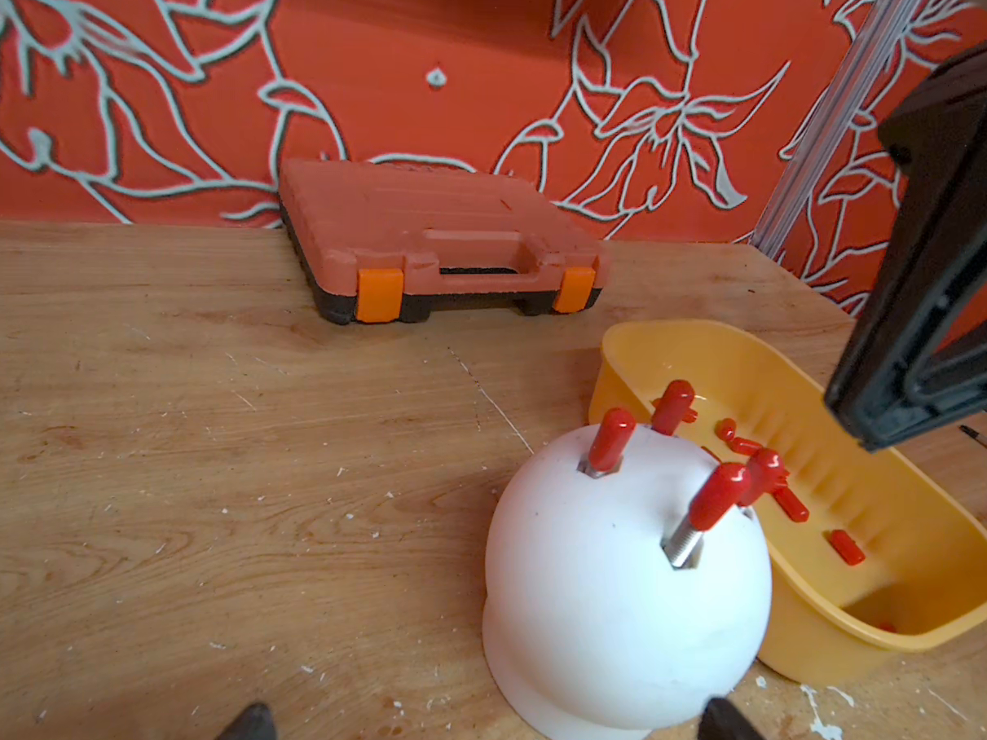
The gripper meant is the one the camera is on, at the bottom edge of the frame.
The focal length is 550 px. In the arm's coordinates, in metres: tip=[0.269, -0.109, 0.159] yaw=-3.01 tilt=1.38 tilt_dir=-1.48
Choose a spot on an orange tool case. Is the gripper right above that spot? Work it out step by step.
Orange tool case: pixel (411, 240)
Going straight down, the gripper lands: below the image
Error right in the image ~ -0.040 m
Error up in the image ~ 0.376 m
Image right, in the arm's axes = (cos(yaw), sin(yaw)) = (cos(-3.01), sin(-3.01)) = (-0.991, -0.131)
Image up, in the arm's axes = (-sin(yaw), cos(yaw)) = (0.131, -0.991)
Move = error right * image right + error up * image up = -0.040 * (-0.991, -0.131) + 0.376 * (0.131, -0.991) = (0.089, -0.367) m
Target = tip + move = (0.269, -0.109) + (0.089, -0.367) = (0.358, -0.476) m
Distance to move = sqrt(0.089**2 + (-0.367)**2) = 0.378 m
Lined up (within 0.02 m)? 0.378 >= 0.02, so no
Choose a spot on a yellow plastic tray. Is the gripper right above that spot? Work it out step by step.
Yellow plastic tray: pixel (932, 583)
Going straight down, the gripper lands: below the image
Error right in the image ~ 0.303 m
Error up in the image ~ 0.158 m
Image right, in the arm's axes = (cos(yaw), sin(yaw)) = (cos(-3.01), sin(-3.01)) = (-0.991, -0.131)
Image up, in the arm's axes = (-sin(yaw), cos(yaw)) = (0.131, -0.991)
Move = error right * image right + error up * image up = 0.303 * (-0.991, -0.131) + 0.158 * (0.131, -0.991) = (-0.280, -0.196) m
Target = tip + move = (0.269, -0.109) + (-0.280, -0.196) = (-0.011, -0.305) m
Distance to move = sqrt((-0.280)**2 + (-0.196)**2) = 0.342 m
Lined up (within 0.02 m)? 0.342 >= 0.02, so no
